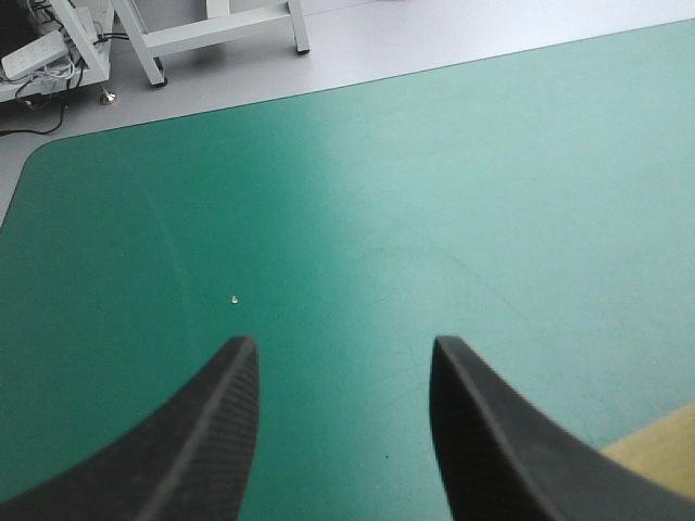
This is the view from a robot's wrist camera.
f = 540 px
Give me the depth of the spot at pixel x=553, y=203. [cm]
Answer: 44.8
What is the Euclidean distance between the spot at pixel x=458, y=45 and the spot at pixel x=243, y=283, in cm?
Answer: 178.0
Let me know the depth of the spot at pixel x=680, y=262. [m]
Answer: 0.398
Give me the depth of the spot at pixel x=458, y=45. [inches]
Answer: 77.9
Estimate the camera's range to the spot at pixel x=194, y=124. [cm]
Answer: 58.4
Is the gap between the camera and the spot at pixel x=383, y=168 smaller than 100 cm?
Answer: yes
